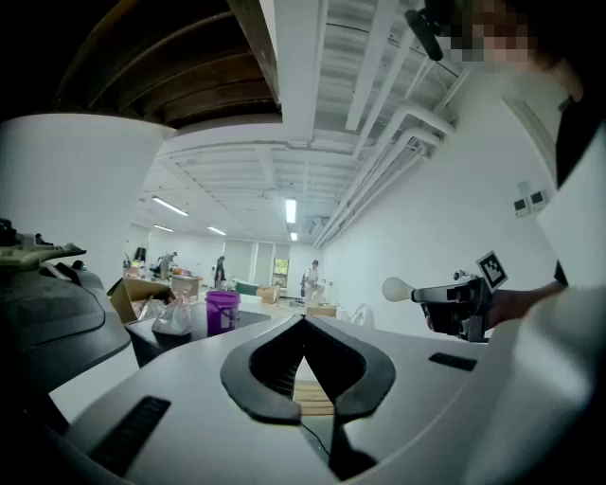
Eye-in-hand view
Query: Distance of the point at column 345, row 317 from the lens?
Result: 2.55 metres.
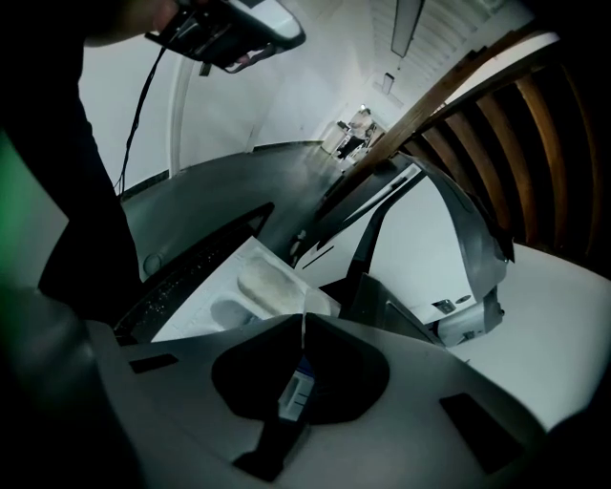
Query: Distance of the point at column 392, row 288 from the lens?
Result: 0.36 metres.
